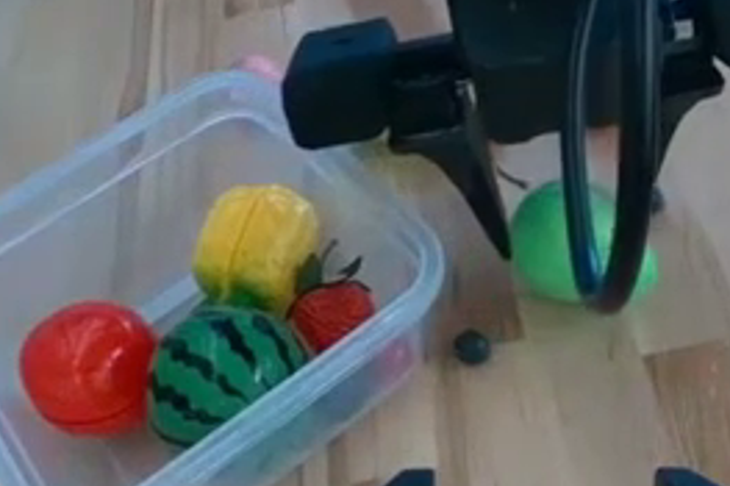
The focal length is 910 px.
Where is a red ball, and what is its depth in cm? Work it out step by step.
Pixel: (92, 345)
Opposite edges: (88, 304), (88, 434)
Span in the image = 434 - 304 = 130 px
Real span ≈ 5.1 cm
Depth = focal length × real span / span in the image = 910 × 5.1 / 130 = 35.7 cm
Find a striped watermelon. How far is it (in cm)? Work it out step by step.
Pixel: (234, 351)
Opposite edges: (150, 409), (276, 319)
Span in the image = √((276 - 150)² + (409 - 319)²) = 155 px
Real span ≈ 5.8 cm
Depth = focal length × real span / span in the image = 910 × 5.8 / 155 = 34.1 cm
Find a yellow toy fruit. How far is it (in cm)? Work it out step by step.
Pixel: (259, 237)
Opposite edges: (201, 236), (307, 255)
Span in the image = √((307 - 201)² + (255 - 236)²) = 108 px
Real span ≈ 4.6 cm
Depth = focal length × real span / span in the image = 910 × 4.6 / 108 = 38.8 cm
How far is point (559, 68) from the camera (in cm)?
29.4
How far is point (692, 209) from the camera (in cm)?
41.0
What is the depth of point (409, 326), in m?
0.35
